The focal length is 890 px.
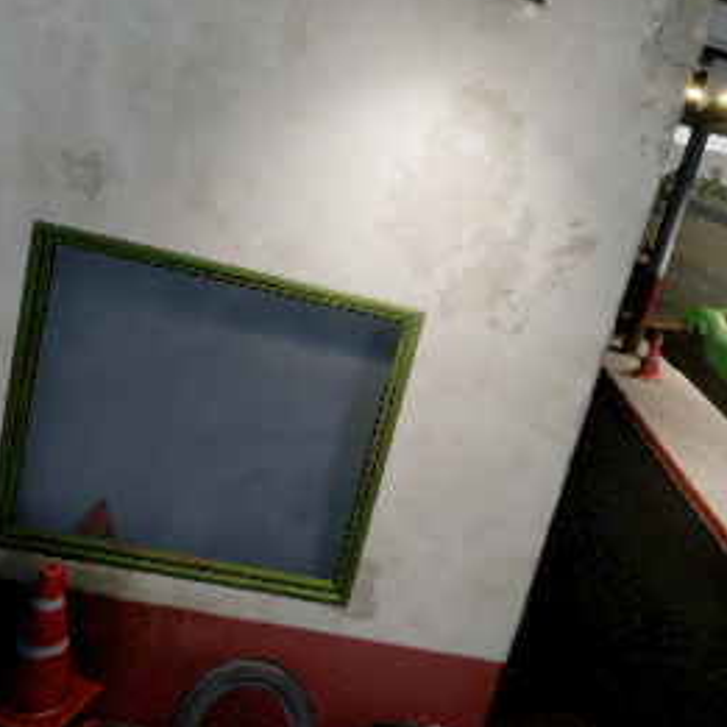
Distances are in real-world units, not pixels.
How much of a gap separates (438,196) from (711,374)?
1255 centimetres

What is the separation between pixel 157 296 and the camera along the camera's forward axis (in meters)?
4.16

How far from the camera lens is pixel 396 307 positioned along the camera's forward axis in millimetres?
4081

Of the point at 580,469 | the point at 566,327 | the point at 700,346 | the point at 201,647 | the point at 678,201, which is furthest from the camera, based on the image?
the point at 700,346

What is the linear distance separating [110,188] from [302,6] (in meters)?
1.13

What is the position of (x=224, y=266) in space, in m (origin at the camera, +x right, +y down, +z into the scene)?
(-0.60, -0.45, 4.03)

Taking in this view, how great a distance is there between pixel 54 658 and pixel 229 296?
1.78 meters

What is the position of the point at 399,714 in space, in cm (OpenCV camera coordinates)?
(22, 183, 483)

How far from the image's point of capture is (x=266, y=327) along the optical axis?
420 centimetres

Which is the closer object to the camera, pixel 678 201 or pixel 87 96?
pixel 87 96

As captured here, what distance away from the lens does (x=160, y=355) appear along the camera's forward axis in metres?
4.25

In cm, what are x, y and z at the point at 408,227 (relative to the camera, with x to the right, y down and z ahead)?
(22, -63, 398)

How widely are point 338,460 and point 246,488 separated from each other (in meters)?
0.46

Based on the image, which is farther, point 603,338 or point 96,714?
point 96,714

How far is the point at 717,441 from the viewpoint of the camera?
35.9ft

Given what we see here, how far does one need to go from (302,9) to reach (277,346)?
150cm

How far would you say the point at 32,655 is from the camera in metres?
4.19

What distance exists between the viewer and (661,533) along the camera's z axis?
8.51m

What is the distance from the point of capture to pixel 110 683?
4760 millimetres

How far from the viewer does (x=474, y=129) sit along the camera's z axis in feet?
12.6

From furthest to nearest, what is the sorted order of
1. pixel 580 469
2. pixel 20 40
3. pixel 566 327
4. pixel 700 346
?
pixel 700 346 > pixel 580 469 > pixel 566 327 > pixel 20 40

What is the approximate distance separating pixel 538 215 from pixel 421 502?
4.98 feet

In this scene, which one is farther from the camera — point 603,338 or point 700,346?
point 700,346
